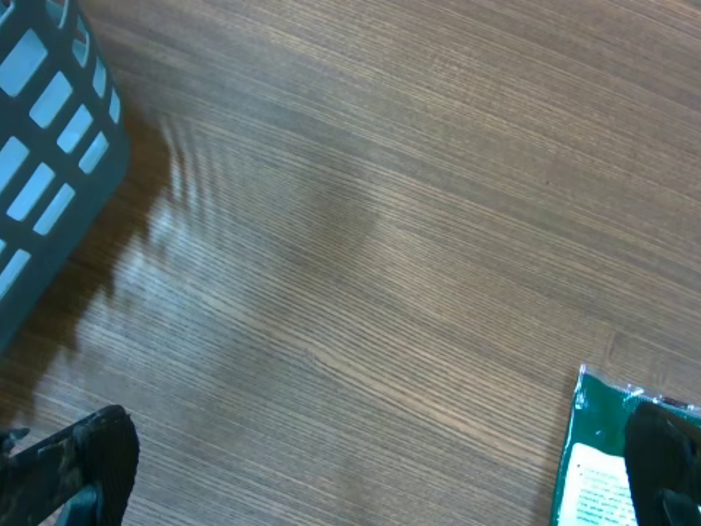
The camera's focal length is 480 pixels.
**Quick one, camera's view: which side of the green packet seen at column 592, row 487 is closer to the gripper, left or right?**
left

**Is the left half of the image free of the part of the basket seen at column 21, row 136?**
no

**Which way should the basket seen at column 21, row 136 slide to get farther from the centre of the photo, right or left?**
left

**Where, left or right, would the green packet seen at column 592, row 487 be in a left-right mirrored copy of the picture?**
left

